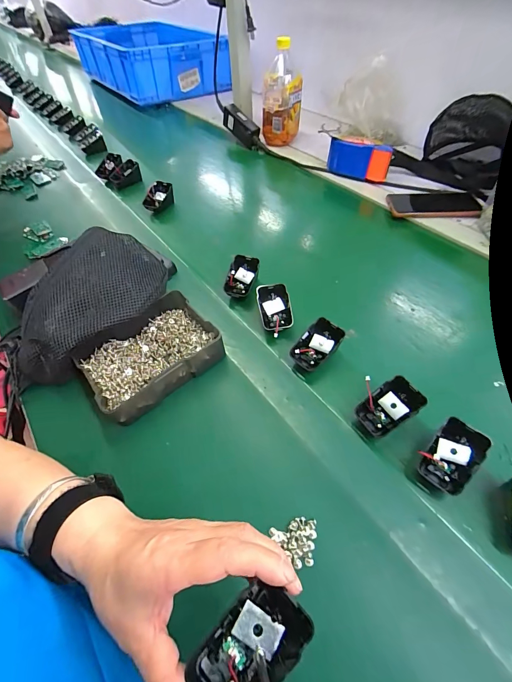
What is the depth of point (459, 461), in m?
0.301
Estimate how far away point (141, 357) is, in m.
0.393
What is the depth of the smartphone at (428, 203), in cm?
61.5
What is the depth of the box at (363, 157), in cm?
68.6
